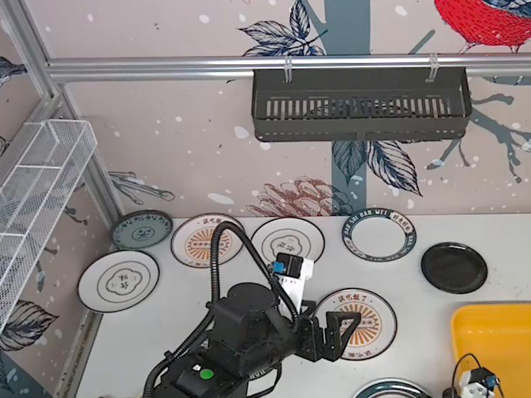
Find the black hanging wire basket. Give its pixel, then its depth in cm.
(330, 104), 107.3 cm
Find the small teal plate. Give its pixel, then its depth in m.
(140, 229), 1.214 m
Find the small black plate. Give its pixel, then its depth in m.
(454, 268), 1.124 m
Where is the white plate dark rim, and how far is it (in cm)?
(118, 280), 111.2 cm
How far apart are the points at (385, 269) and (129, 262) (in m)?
0.60
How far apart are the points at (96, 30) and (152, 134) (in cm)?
23.2
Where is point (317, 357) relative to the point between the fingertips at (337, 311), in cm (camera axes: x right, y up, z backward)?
-2.9, -5.4, 9.5
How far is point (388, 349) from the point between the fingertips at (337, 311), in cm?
26.1
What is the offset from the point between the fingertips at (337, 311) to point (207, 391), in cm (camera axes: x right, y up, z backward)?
-15.0, -6.9, 21.0
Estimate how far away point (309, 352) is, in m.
0.67
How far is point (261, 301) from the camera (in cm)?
58.8
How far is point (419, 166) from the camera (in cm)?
116.6
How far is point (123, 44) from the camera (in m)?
0.92
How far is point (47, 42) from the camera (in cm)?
92.0
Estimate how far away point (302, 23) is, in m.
0.91
